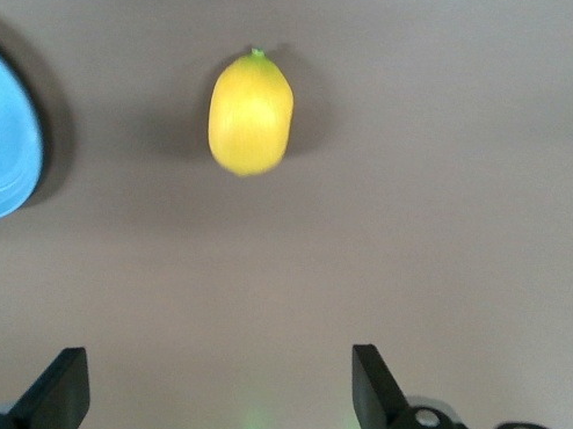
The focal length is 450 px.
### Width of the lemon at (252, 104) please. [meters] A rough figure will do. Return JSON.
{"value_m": 0.06}

